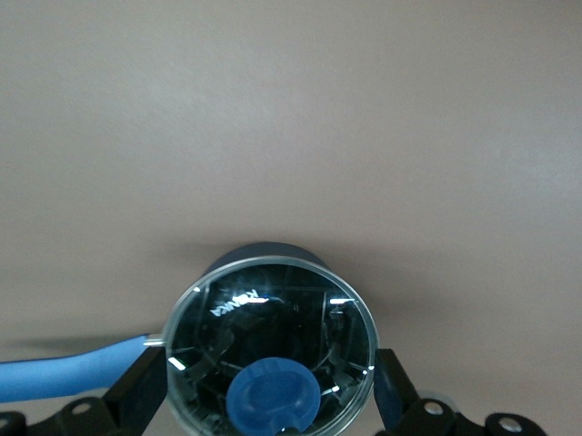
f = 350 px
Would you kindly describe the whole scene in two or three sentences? A round, dark container with a clear lid and a blue knob sits near the bottom of the view, with a long blue handle extending to the left. Black gripper fingers with round fasteners are visible on either side of it. The rest of the view is a plain, light greyish-beige surface.
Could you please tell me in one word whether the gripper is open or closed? Open
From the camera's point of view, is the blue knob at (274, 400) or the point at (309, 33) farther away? The point at (309, 33).
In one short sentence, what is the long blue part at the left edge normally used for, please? It looks like a handle, which is normally used for holding and lifting.
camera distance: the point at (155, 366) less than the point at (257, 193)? Yes.
